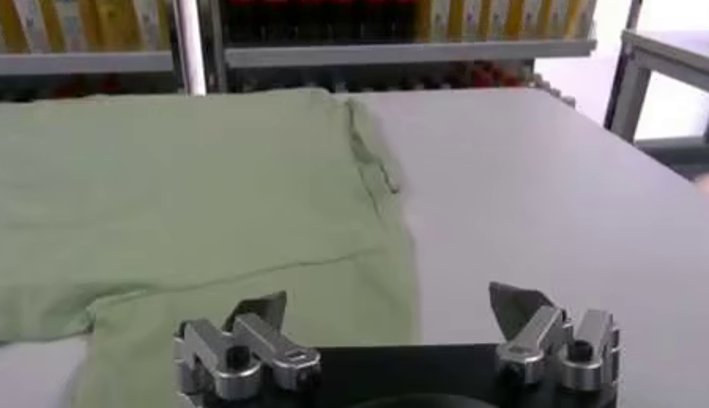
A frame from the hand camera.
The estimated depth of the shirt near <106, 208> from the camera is 41.5 cm.
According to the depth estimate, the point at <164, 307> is 31.8 cm from the camera.
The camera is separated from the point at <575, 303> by 32.1 cm.
